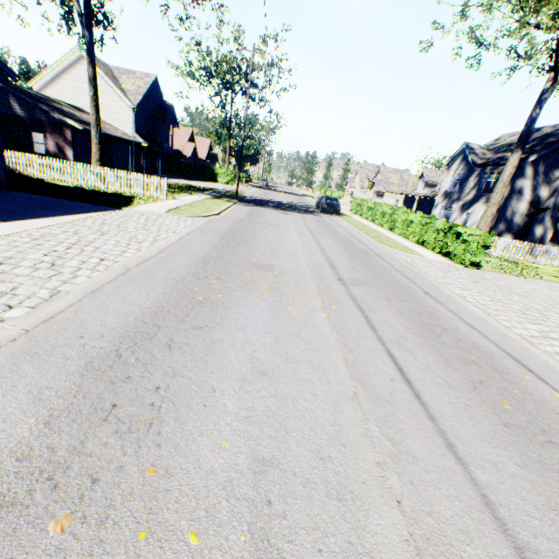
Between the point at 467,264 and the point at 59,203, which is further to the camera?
the point at 467,264

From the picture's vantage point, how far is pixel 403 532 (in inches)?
89.4

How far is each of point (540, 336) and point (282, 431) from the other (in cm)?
723

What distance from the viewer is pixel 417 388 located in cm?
406

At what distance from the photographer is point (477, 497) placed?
265cm

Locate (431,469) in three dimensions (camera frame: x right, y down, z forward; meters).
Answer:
(1.55, 1.94, 2.85)

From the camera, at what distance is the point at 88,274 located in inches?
223

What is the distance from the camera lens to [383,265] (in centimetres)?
1084

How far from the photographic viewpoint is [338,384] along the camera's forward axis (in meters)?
3.83

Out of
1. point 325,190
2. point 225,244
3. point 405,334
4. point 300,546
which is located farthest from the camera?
point 325,190

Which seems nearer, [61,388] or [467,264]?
[61,388]

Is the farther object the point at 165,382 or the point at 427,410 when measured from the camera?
the point at 427,410

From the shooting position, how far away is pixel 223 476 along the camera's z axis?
7.97 feet

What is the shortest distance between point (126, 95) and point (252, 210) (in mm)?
22680

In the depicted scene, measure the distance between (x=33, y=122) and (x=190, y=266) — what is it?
25234 millimetres

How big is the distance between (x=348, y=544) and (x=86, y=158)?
30.7 metres

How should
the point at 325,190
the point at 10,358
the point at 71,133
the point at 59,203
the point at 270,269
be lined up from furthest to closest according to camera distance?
the point at 325,190, the point at 71,133, the point at 59,203, the point at 270,269, the point at 10,358

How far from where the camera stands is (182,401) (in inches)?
122

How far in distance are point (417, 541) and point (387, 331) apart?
12.1 feet

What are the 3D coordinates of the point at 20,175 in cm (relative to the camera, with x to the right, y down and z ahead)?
(-1481, -592, 1598)

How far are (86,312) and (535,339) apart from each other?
9.29m

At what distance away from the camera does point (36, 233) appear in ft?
24.5

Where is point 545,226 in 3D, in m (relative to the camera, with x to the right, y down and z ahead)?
(23.09, -4.59, 24.27)
